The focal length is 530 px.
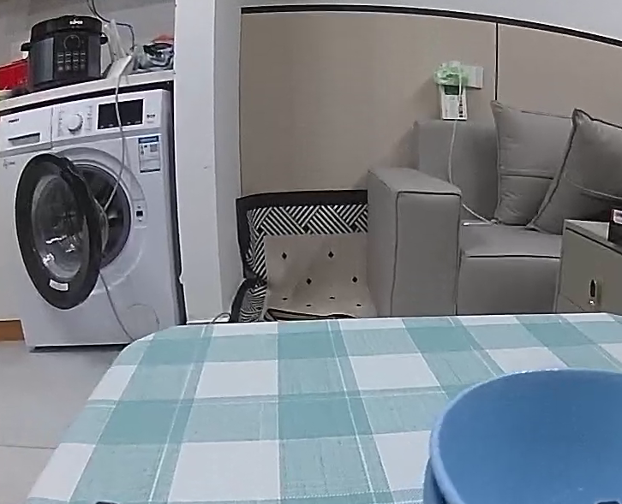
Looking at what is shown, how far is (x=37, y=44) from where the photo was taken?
1.57 metres

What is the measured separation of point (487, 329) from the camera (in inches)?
23.87

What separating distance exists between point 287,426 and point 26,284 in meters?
1.56

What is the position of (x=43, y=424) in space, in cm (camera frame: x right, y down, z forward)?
(-73.9, 43.2, 124.2)

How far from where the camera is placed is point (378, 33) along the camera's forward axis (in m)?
2.01

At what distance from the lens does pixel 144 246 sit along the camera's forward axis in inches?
64.03

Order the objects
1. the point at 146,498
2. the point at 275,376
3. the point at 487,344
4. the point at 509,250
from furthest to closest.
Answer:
the point at 509,250, the point at 487,344, the point at 275,376, the point at 146,498

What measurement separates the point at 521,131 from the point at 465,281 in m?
0.73

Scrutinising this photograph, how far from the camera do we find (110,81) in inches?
60.95

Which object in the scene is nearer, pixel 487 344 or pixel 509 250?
pixel 487 344

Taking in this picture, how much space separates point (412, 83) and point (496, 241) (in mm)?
851

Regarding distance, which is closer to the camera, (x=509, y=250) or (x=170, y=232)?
(x=509, y=250)

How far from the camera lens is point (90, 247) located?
4.508ft

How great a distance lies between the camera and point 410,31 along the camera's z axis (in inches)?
78.76

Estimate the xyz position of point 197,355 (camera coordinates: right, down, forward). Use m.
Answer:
(-0.123, 0.109, 0.551)

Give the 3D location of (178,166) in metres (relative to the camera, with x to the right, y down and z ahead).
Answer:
(-0.414, -0.278, 1.609)

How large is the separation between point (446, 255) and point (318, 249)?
33.66 inches

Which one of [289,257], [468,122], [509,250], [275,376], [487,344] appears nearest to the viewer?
[275,376]

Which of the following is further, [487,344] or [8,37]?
[8,37]

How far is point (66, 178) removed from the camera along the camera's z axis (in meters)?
1.39

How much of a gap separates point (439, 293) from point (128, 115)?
1.08 meters

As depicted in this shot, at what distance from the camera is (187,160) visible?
1.61 metres

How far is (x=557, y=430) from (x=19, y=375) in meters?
1.74
